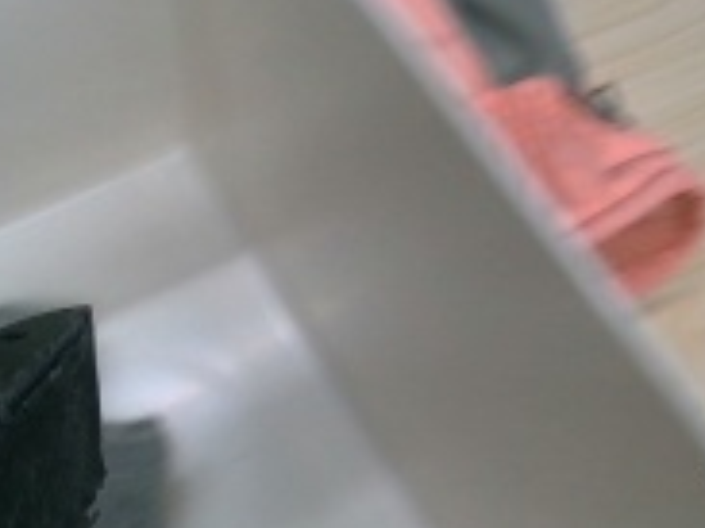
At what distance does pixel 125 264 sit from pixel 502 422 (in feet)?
0.470

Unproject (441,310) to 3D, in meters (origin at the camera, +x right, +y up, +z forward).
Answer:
(0.020, -0.011, 0.190)

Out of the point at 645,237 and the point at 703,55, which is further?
the point at 703,55

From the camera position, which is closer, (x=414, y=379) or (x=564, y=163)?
(x=414, y=379)

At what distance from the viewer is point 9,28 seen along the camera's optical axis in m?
0.224

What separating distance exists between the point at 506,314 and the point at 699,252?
16.4cm

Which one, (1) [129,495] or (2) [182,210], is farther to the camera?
(2) [182,210]

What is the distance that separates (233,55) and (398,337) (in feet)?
0.289

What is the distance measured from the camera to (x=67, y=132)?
0.262m

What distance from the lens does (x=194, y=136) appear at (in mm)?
283

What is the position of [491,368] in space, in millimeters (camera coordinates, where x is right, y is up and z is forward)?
(30, -23, 181)

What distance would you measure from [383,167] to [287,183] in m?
0.053

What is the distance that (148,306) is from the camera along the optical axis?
26.7cm

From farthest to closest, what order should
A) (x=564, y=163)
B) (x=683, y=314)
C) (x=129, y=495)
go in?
(x=683, y=314) > (x=564, y=163) > (x=129, y=495)

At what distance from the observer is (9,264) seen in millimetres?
268

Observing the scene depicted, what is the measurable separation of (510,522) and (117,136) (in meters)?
0.172

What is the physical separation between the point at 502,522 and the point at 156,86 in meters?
0.168

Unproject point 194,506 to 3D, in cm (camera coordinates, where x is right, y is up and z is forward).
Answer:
(-4.6, -7.1, 24.1)

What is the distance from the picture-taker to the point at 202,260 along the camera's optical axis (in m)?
0.277

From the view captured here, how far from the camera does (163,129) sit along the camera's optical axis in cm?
28.2

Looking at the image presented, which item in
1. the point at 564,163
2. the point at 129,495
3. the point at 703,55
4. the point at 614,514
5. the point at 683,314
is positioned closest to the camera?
the point at 614,514

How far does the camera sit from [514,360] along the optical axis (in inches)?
6.78

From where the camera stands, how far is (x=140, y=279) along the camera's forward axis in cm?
27.1
